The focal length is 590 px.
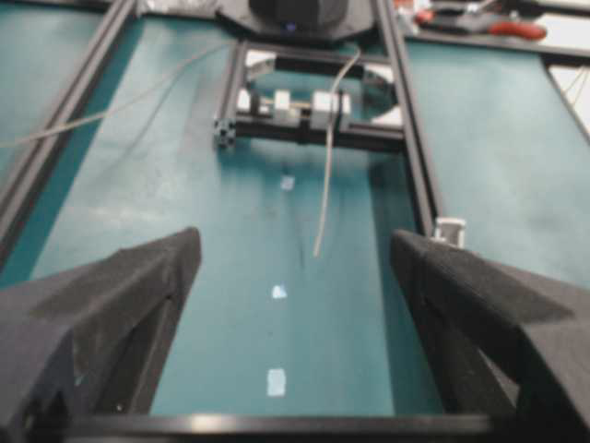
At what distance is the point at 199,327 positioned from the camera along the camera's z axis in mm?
385

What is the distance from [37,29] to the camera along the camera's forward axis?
679 millimetres

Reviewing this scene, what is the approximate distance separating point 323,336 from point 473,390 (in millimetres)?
266

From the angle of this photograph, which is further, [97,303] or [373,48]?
[373,48]

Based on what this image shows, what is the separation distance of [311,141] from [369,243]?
0.380 ft

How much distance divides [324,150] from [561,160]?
23.7 cm

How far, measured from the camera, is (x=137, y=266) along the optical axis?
12.1cm

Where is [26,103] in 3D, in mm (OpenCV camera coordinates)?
(-249, -109, 561)

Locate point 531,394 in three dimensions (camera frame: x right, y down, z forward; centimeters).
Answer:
(4.0, 2.9, 9.4)

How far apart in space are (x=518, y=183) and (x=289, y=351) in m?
0.291

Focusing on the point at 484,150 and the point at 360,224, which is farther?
the point at 484,150

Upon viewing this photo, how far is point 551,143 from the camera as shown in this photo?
0.595 m

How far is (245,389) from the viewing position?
0.354m

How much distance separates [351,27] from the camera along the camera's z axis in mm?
719

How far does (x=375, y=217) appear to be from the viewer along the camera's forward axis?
48.2cm

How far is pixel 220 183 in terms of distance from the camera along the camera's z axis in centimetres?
49.8

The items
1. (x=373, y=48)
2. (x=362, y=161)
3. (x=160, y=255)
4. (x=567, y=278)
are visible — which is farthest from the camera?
(x=373, y=48)

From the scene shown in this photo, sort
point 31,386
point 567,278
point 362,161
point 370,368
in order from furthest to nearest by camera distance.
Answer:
1. point 362,161
2. point 567,278
3. point 370,368
4. point 31,386

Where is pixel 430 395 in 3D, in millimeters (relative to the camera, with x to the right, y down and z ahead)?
(89, 110, 362)

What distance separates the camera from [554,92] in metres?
0.677

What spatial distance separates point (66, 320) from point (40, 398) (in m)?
0.012

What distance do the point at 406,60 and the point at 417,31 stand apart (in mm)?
130

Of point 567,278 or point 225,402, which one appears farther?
point 567,278
